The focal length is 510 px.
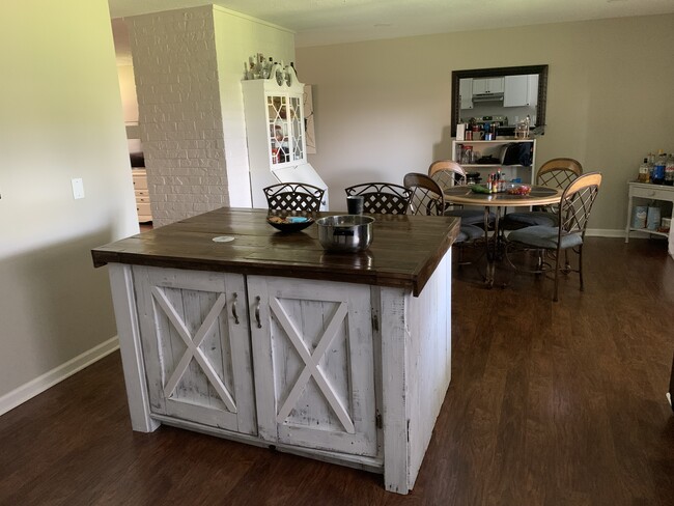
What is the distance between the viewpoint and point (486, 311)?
11.8 feet

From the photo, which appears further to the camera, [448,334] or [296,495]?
[448,334]

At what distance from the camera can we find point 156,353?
7.27 feet

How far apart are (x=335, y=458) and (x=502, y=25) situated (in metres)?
5.05

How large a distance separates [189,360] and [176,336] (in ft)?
0.38

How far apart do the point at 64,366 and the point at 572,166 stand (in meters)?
4.67

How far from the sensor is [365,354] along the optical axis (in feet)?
6.03

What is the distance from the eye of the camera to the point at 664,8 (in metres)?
4.84

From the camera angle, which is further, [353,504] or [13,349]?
[13,349]

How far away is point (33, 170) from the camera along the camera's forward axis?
8.64ft

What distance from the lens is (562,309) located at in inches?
141

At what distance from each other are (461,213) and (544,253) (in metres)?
0.89

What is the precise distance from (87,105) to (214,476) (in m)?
2.17

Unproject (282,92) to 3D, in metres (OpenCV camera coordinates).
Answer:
(-0.51, -1.50, 4.79)

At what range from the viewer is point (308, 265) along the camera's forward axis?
1813 mm

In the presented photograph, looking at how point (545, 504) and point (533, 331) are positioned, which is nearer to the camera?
point (545, 504)

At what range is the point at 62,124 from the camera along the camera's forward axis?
2.78 meters

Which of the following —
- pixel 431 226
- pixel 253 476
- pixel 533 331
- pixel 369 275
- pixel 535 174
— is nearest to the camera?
pixel 369 275

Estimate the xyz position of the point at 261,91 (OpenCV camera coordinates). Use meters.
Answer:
(-0.67, -1.43, 4.53)

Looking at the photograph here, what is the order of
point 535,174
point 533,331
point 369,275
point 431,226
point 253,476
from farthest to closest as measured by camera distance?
point 535,174, point 533,331, point 431,226, point 253,476, point 369,275

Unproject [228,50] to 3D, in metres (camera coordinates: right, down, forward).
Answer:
(-0.93, -1.73, 4.38)

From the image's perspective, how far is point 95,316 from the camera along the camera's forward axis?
10.1 feet

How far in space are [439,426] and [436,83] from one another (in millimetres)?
4696
